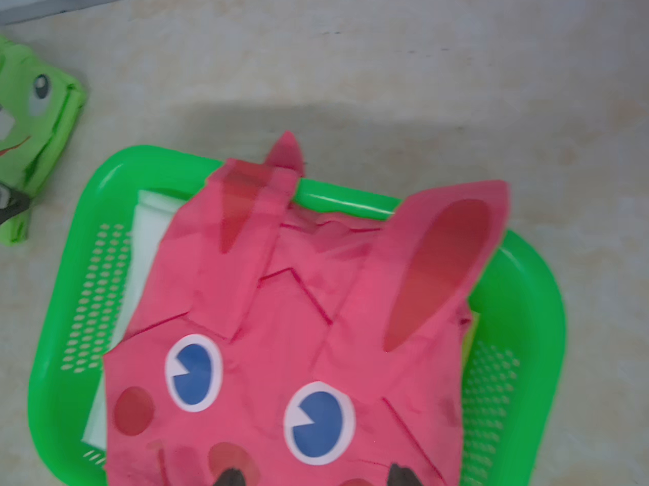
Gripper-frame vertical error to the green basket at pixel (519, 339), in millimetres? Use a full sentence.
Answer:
For the arm to point straight at the green basket at pixel (519, 339), its up/down shift in gripper coordinates is 34 mm down.
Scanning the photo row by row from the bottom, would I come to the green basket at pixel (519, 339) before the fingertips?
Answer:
No.
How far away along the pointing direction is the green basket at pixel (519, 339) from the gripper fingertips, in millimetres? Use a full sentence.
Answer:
For the fingertips to be even with the green basket, the arm must advance 104 mm.
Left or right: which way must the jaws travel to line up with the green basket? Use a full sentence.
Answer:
With the gripper as reference, the green basket sits to the right.
